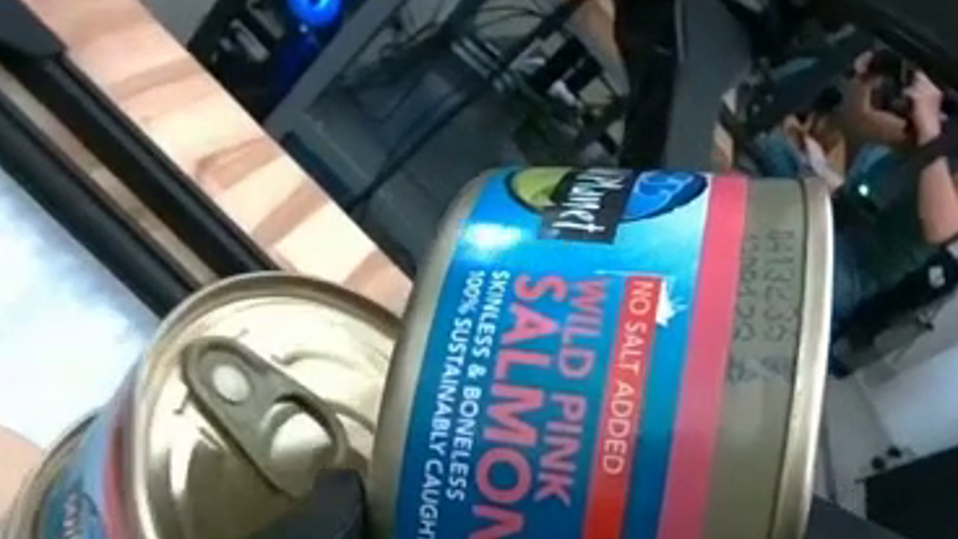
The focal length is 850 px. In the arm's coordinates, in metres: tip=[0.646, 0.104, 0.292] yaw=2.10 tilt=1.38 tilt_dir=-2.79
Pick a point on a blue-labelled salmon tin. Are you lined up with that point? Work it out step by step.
Blue-labelled salmon tin: pixel (602, 443)
Spot straight below the gripper: (544, 509)
Error right in the picture ≈ -0.014 m (measured in the arm's xy plane; from this camera angle, the point appears right of the landing spot)
Error up in the picture ≈ -0.015 m (measured in the arm's xy plane; from this camera angle, the point appears above the landing spot)
Picture right, in the arm's axes = (cos(yaw), sin(yaw)) = (cos(2.10), sin(2.10)) = (-0.505, 0.863)
Picture up, in the arm's axes = (-sin(yaw), cos(yaw)) = (-0.863, -0.505)
Move = error right × picture right + error up × picture up = -0.014 × (-0.505, 0.863) + (-0.015) × (-0.863, -0.505) = (0.020, -0.005) m
New position = tip + move = (0.646, 0.104) + (0.020, -0.005) = (0.666, 0.099) m
Distance to move = √(0.020² + (-0.005)²) = 0.021 m
Lined up (within 0.02 m)? 0.021 ≥ 0.02, so no
